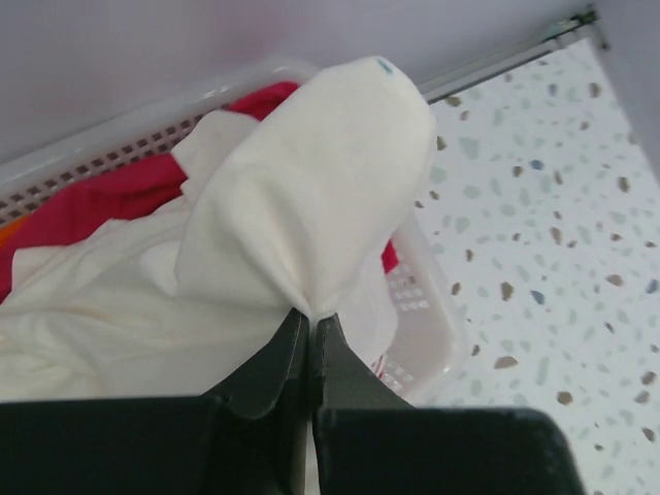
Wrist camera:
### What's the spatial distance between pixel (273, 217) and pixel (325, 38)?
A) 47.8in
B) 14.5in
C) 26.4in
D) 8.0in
D) 8.0in

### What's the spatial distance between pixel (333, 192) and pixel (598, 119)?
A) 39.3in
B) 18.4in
B) 18.4in

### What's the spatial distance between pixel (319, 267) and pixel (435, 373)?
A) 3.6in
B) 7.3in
B) 7.3in

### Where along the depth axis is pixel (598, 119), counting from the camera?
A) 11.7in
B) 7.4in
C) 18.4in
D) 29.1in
C) 18.4in

